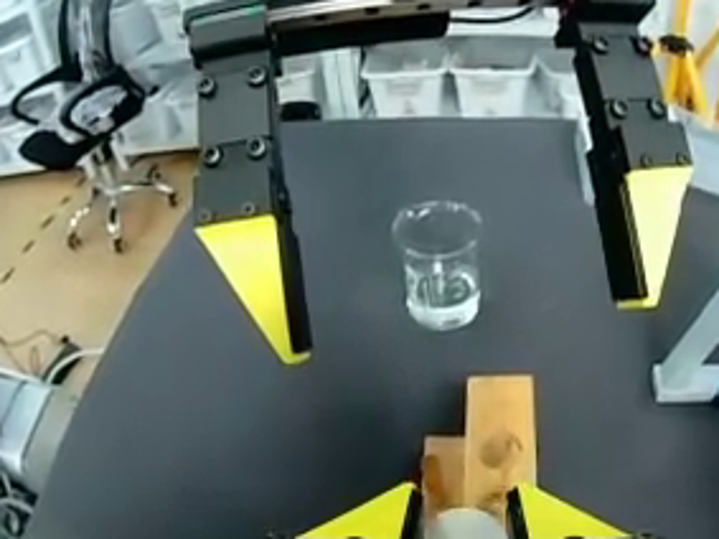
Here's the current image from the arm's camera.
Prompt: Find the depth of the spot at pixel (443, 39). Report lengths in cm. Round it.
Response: roughly 195 cm

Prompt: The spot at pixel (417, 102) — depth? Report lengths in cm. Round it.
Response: roughly 196 cm

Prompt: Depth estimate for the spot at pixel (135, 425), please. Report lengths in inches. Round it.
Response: roughly 16 in

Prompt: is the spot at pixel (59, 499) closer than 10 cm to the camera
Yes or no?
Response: no

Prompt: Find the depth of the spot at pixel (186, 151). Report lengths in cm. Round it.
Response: roughly 242 cm

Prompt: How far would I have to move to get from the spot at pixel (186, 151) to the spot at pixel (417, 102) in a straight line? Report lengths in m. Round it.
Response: roughly 1.14 m

